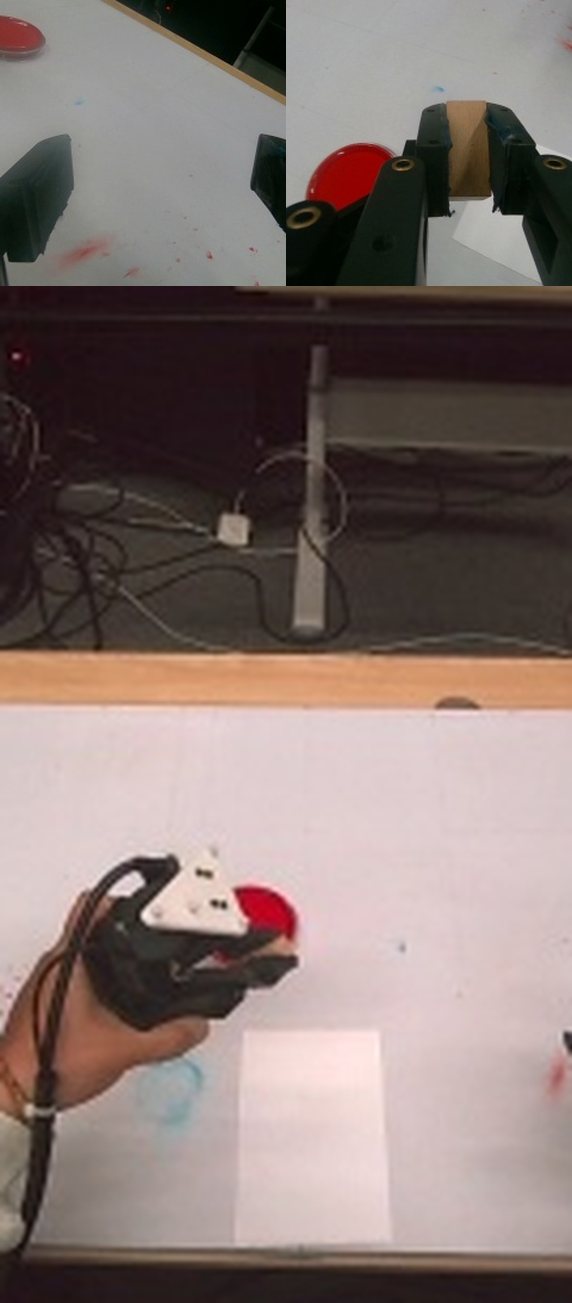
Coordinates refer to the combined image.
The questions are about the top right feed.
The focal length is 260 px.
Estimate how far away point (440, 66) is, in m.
0.274
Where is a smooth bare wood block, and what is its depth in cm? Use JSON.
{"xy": [469, 145], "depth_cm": 10.0}
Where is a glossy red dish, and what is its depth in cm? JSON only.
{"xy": [346, 174], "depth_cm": 20.8}
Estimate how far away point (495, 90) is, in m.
0.254
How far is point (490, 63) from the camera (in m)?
0.271
